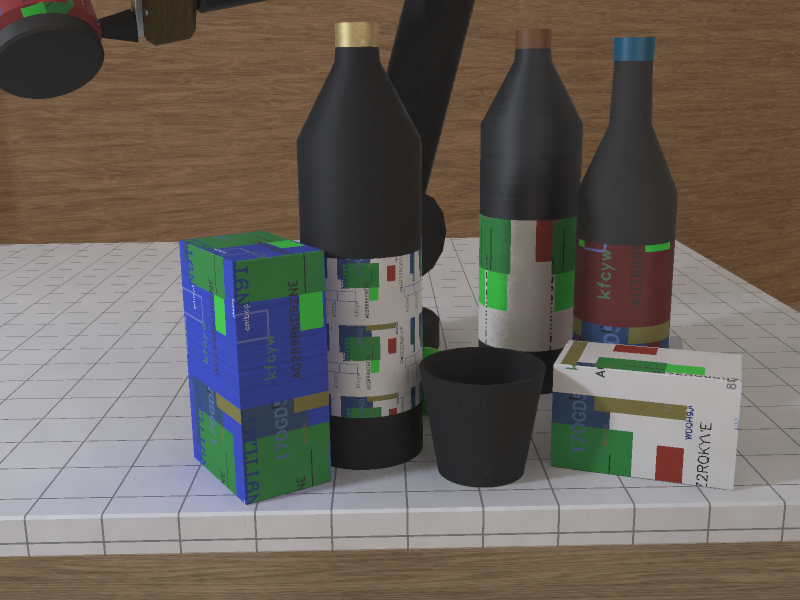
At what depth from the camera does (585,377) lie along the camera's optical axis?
64.7 cm

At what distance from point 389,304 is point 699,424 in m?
0.225

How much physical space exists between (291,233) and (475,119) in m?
0.885

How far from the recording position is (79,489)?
644mm

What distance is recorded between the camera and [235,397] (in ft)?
1.986

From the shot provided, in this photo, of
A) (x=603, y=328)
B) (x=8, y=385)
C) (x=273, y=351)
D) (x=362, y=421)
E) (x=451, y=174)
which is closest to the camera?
(x=273, y=351)

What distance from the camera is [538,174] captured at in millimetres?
772

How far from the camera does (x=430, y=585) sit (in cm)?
221.8

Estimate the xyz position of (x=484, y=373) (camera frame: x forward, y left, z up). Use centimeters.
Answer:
(69.2, -6.3, -5.5)

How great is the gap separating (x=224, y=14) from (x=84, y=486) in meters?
2.781

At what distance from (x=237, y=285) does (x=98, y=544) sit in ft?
0.648

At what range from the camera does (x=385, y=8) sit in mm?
3432

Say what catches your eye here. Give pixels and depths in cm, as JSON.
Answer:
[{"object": "box", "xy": [647, 413], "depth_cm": 63.8}]

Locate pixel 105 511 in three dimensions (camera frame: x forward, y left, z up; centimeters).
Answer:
(61.2, 19.4, -13.9)

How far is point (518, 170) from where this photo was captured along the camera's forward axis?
30.46 inches

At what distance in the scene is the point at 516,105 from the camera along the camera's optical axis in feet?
2.530

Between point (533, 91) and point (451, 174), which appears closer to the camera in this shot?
point (533, 91)

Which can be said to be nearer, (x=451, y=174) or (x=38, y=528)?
(x=38, y=528)
